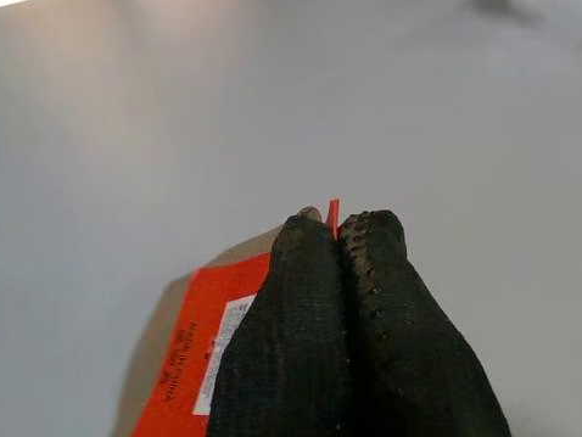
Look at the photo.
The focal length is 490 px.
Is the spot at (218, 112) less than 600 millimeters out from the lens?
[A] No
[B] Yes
B
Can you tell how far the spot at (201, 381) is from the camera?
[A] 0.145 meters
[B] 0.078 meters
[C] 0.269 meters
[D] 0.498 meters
A
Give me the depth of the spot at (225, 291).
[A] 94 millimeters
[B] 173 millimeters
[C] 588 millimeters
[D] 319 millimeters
B
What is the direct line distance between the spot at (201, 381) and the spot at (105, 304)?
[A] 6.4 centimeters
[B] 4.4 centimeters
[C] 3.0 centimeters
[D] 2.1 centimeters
A
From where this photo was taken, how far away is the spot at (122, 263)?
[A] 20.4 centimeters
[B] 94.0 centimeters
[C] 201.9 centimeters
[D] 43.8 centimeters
A
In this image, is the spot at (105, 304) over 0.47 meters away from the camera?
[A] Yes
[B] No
B
